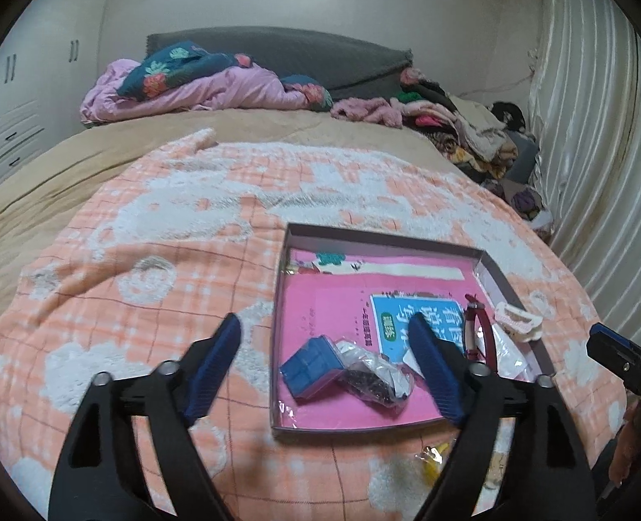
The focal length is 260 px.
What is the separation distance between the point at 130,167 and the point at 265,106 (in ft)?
3.130

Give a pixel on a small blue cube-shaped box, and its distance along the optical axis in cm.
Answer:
(310, 368), 17.0 cm

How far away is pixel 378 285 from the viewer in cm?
29.3

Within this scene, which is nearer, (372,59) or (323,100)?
(323,100)

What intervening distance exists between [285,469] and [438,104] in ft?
6.170

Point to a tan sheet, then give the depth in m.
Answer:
[115,142], 0.624 m

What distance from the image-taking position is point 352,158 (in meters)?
0.659

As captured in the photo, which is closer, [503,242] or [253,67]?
[503,242]

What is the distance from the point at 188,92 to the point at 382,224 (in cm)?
125.8

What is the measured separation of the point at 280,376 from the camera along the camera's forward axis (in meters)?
0.194

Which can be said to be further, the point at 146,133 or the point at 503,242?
the point at 146,133

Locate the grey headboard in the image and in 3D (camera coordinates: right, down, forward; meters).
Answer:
(281, 50), at (-0.290, -1.544, 1.399)

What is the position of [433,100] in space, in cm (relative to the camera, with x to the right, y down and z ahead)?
(80.1, -112.5, 141.6)

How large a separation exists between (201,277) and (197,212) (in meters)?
0.142

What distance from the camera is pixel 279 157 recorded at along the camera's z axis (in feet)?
1.891

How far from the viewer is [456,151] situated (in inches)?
55.91

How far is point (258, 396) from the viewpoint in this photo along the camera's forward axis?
181mm

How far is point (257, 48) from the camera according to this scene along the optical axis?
4.462 feet

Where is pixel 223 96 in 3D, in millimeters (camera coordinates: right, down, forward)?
(-515, -851, 1068)

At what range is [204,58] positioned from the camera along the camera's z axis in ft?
3.200
